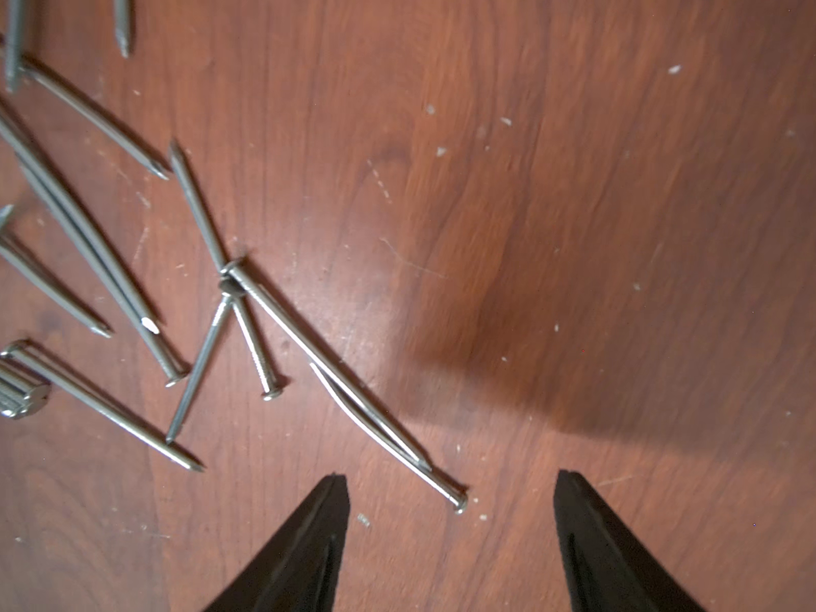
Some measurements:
In this image, the nail at (x=70, y=385) sits on the gripper's left.
Only counting the approach direction, the nail at (x=70, y=385) is forward of the fingertip plane by 3.2 cm.
According to the wrist camera, the nail at (x=70, y=385) sits relative to the claw's center line at 0.8 cm up.
